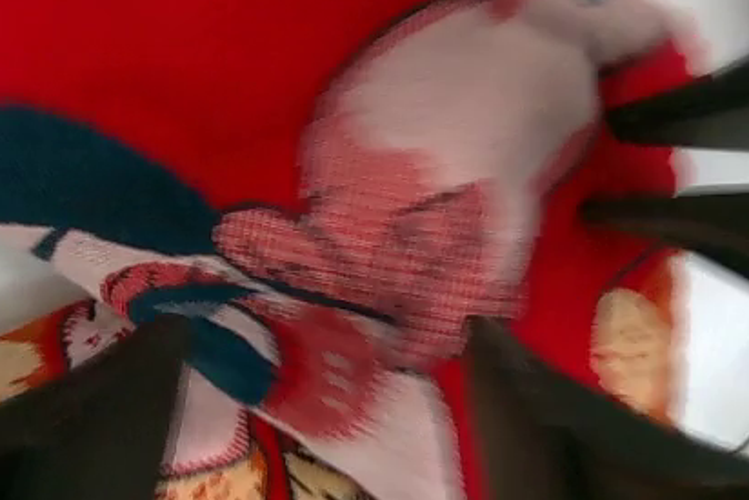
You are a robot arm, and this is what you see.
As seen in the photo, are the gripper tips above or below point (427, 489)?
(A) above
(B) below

(A) above

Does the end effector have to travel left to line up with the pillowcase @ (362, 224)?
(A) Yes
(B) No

(B) No

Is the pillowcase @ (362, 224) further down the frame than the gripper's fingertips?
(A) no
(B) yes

(A) no

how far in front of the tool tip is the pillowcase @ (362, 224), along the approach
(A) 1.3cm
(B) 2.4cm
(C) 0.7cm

(B) 2.4cm

